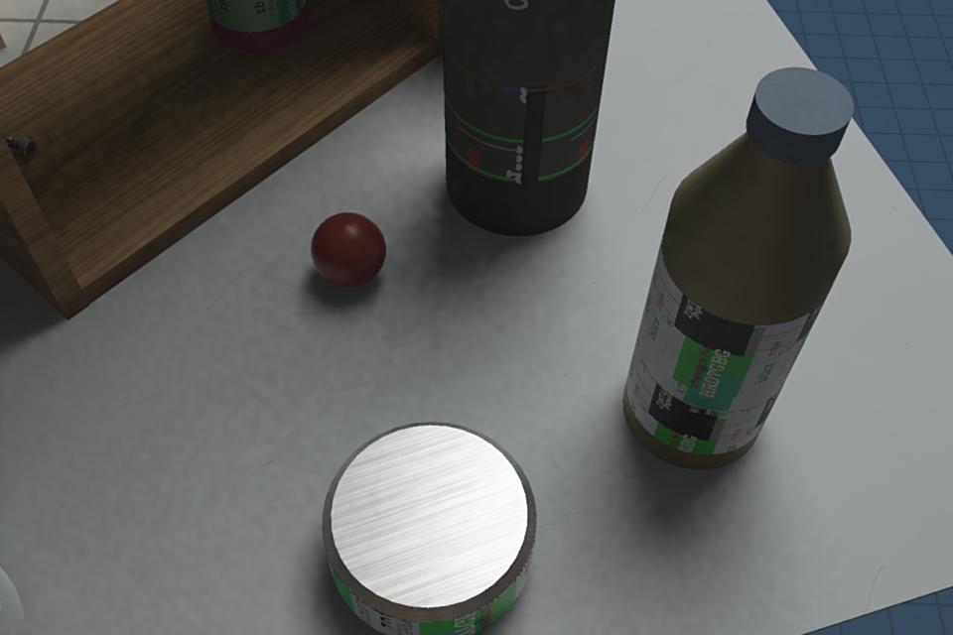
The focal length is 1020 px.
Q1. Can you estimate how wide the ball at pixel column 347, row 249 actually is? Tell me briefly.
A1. To grasp the ball at pixel column 347, row 249, the gripper must open about 3.5 centimeters.

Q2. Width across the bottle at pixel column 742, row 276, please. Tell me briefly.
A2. To fit around the bottle at pixel column 742, row 276, the fingers should spread 6.1 centimeters.

